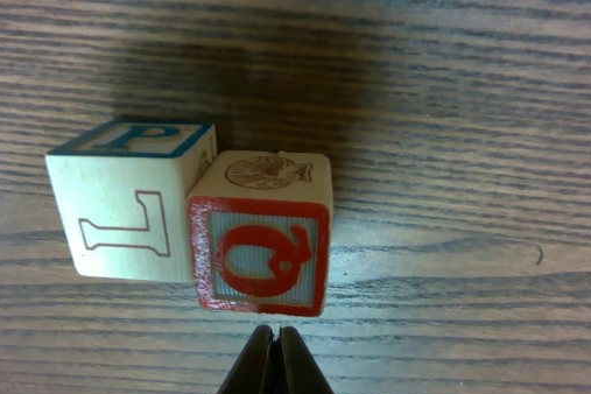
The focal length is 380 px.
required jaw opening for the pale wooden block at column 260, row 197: 3cm
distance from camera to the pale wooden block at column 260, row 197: 8cm
